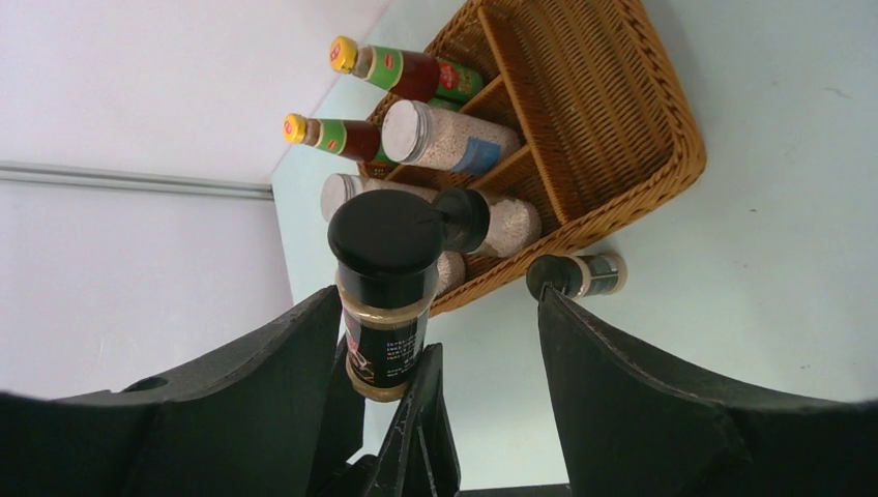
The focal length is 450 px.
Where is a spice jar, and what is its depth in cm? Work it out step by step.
Location: (437, 139)
Opposite edges: (445, 170), (455, 113)
Span in the image = sqrt((455 - 445)**2 + (170 - 113)**2) = 58 px
Actual span ~ 5.5 cm
Distance from the camera = focal length * actual span / span in the image = 450 * 5.5 / 58 = 42.7 cm
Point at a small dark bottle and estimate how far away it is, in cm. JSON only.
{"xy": [385, 225], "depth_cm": 15.5}
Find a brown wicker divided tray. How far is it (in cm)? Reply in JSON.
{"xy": [568, 56], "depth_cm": 45.1}
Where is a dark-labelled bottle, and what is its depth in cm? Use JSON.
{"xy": [418, 77], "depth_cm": 45.8}
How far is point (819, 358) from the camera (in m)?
0.313
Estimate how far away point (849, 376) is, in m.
0.302
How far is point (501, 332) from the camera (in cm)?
53.0
